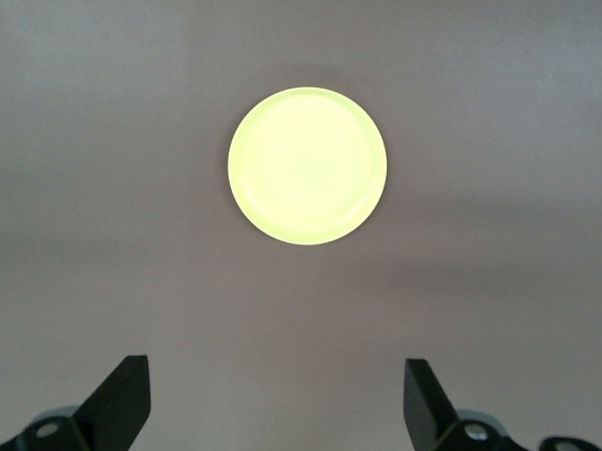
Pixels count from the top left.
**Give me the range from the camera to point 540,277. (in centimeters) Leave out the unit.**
55.8

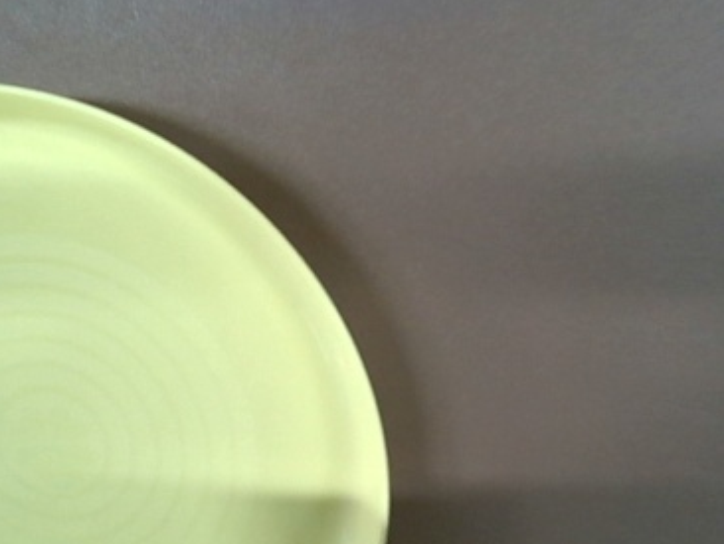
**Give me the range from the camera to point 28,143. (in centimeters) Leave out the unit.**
17.7

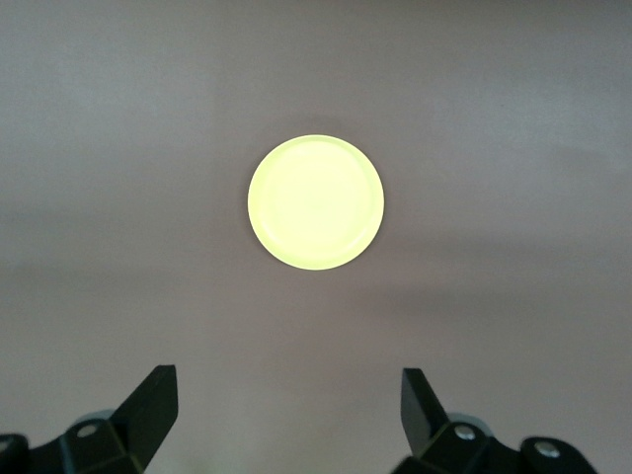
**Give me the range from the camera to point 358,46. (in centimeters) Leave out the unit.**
49.6

